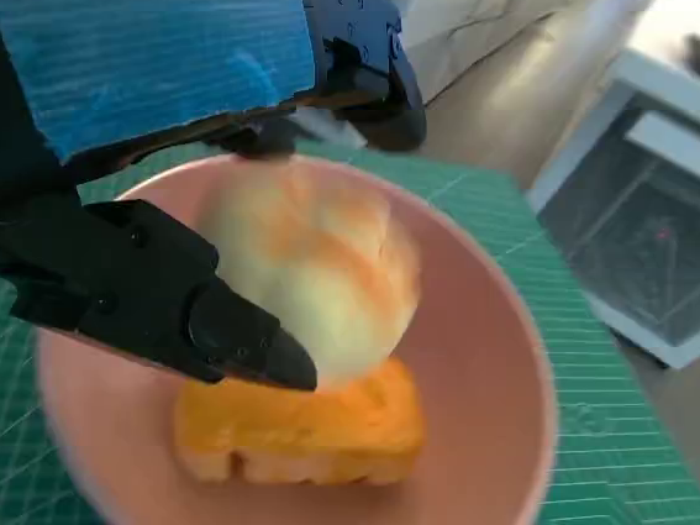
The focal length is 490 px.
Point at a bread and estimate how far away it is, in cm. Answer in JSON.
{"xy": [359, 431], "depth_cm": 20.9}
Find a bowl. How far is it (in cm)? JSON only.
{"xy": [472, 352], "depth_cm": 24.5}
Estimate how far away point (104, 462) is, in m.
0.149
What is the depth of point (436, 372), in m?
0.252
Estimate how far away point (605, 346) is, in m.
0.374
